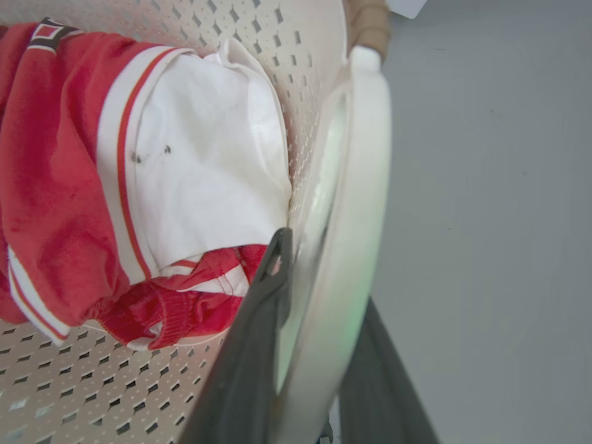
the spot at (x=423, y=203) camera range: 42.5 centimetres
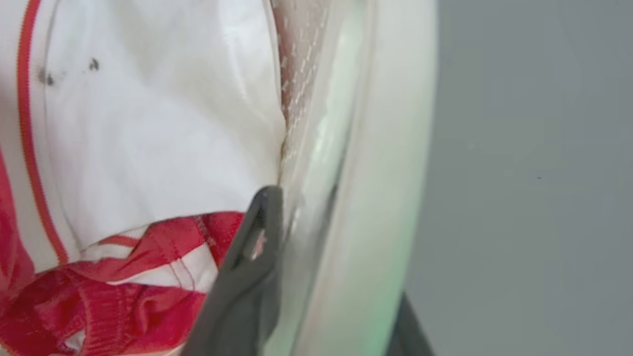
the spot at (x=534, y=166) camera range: 41.8 centimetres
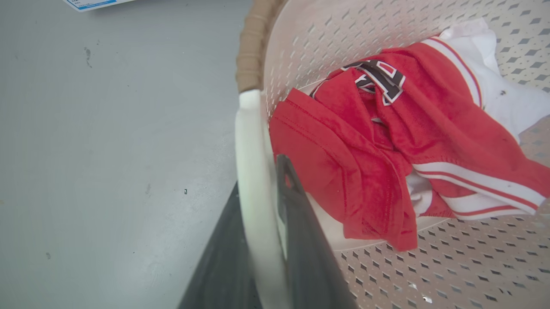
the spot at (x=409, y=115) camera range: 20.0 centimetres
